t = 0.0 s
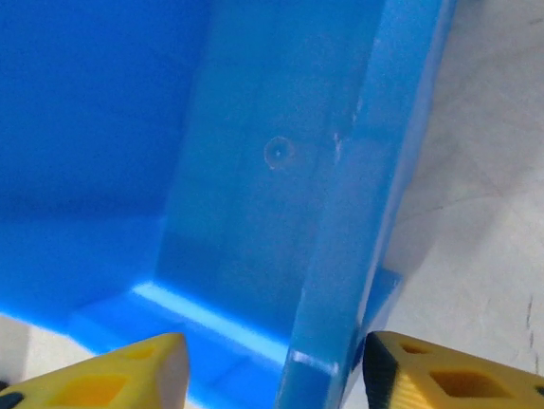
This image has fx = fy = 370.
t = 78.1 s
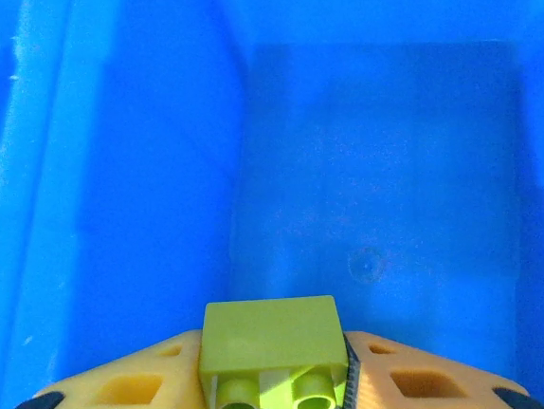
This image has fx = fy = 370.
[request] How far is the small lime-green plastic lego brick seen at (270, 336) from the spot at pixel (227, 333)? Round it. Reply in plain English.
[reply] Somewhere around 1 centimetre.
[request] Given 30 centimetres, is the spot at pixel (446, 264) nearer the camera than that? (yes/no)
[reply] yes
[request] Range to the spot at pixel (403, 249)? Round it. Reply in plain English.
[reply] Maybe 17 centimetres.
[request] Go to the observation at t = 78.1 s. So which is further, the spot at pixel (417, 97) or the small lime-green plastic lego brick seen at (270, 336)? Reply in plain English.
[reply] I think the spot at pixel (417, 97).
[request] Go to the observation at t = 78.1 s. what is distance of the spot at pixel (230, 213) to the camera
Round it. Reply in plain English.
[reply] Roughly 18 centimetres from the viewpoint.
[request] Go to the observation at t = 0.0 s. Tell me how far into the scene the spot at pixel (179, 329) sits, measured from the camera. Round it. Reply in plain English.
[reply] 19 centimetres, roughly.
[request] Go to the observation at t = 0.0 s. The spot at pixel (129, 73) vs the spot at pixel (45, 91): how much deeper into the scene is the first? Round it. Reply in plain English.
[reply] Around 3 centimetres deeper.
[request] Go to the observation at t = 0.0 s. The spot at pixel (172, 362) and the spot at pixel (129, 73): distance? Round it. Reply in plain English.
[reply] Somewhere around 15 centimetres.
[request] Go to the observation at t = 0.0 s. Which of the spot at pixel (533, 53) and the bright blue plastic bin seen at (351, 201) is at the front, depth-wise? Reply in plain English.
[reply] The bright blue plastic bin seen at (351, 201) is closer to the camera.
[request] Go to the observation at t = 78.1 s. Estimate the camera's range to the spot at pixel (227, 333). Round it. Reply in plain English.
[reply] 8 centimetres from the camera.
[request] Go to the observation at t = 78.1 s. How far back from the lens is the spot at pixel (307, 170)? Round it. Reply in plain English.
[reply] Looks like 18 centimetres.
